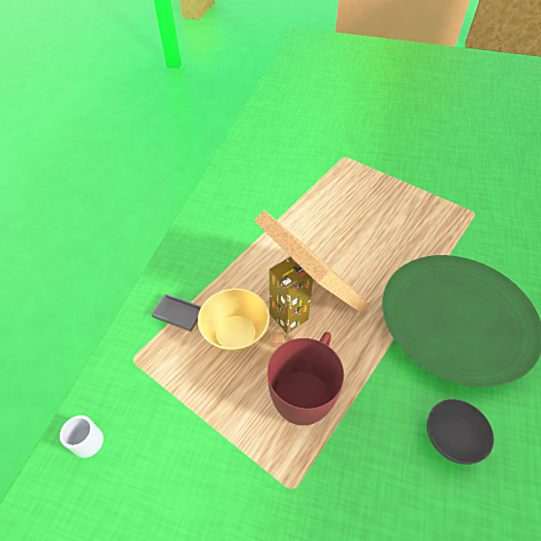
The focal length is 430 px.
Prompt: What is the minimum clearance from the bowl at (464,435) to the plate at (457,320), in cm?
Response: 2.9

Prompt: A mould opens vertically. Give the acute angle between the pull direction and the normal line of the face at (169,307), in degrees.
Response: 0

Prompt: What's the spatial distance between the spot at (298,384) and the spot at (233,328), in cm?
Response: 13.7

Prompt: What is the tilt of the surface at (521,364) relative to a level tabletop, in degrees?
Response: 30

